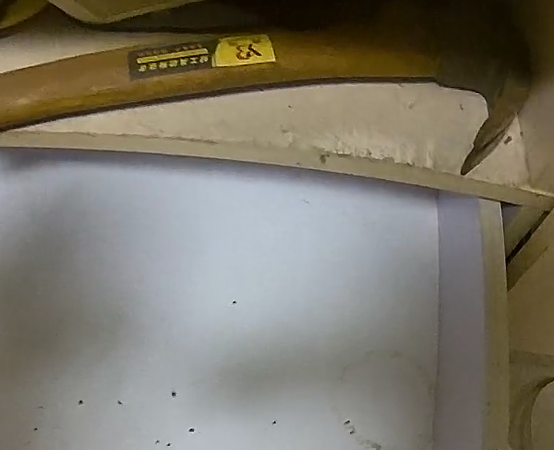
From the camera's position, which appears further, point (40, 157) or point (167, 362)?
point (40, 157)

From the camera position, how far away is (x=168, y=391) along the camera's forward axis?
295 mm

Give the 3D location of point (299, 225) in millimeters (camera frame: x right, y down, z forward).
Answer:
(13, 0, 349)

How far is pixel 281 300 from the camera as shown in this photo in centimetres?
32.5

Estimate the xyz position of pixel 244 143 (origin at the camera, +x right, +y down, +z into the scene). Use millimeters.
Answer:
(-14, -37, 268)

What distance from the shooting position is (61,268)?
1.070 feet

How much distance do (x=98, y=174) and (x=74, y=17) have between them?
0.101 meters

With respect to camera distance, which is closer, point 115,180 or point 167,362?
point 167,362

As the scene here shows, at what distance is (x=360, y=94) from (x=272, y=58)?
0.049 meters

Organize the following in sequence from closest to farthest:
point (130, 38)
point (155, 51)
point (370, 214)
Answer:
point (155, 51), point (130, 38), point (370, 214)

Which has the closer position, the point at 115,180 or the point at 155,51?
the point at 155,51

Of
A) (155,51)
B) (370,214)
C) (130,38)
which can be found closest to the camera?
(155,51)

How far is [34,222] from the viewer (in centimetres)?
34.0

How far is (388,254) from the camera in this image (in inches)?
13.53

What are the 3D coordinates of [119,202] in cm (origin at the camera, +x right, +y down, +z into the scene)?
(-9.3, -1.5, 35.0)

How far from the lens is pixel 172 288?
324 mm

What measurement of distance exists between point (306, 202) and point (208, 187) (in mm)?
59

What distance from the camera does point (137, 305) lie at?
1.044 ft

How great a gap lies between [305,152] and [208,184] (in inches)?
4.11

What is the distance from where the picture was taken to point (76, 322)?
1.019 ft

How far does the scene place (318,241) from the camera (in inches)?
13.57

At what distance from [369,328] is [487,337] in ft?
0.269

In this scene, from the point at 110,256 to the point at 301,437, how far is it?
14.7 centimetres
